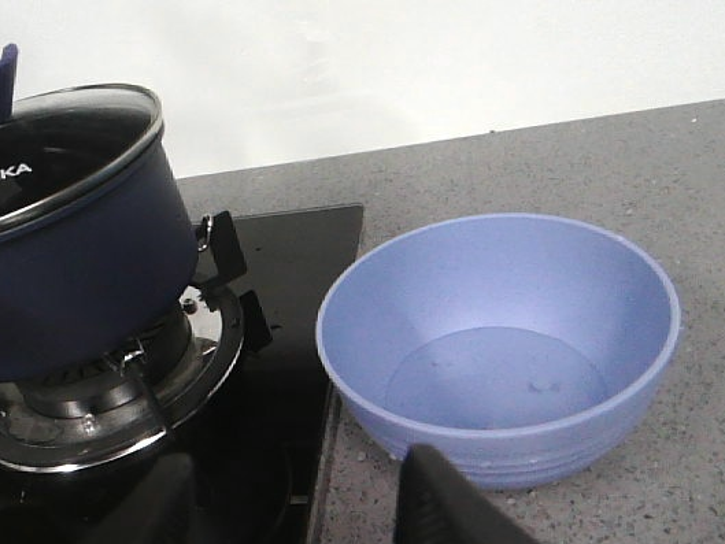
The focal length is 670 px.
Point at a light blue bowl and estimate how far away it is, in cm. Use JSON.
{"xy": [507, 341], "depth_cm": 35.7}
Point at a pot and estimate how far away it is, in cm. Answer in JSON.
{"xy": [26, 252], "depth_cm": 29.4}
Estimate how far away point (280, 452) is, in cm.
34.1
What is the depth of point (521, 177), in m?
0.506
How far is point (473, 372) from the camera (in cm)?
34.9
